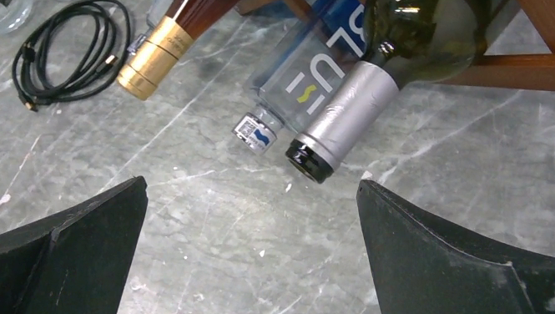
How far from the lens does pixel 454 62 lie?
0.195 m

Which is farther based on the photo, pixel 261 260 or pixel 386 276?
pixel 261 260

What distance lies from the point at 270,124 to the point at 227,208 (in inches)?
4.58

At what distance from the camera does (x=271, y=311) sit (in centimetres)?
32.8

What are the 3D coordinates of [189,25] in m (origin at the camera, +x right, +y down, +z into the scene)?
(-0.066, -0.098, 0.263)

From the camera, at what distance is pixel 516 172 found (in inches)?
12.32

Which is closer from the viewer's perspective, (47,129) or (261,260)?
(261,260)

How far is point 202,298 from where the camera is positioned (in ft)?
1.138

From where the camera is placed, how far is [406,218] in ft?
0.331

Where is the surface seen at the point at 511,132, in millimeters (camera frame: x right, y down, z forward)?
(205, -22, 323)

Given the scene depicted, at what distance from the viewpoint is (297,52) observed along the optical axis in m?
0.278

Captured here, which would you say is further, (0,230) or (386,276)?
(0,230)

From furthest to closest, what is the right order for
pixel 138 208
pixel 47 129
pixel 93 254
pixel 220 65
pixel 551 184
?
pixel 47 129 > pixel 220 65 > pixel 551 184 > pixel 138 208 > pixel 93 254

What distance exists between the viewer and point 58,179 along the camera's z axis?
0.431m

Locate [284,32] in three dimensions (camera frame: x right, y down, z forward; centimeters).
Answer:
(0.7, -14.3, 41.2)

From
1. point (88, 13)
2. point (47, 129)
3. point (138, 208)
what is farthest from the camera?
point (88, 13)

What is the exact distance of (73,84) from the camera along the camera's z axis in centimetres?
45.6

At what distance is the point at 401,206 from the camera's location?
0.363 ft

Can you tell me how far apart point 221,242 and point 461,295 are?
0.306m

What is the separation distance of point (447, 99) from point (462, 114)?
2.0 cm

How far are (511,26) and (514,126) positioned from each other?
0.093 m

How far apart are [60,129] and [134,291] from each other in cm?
23.6

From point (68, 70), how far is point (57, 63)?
2.8cm
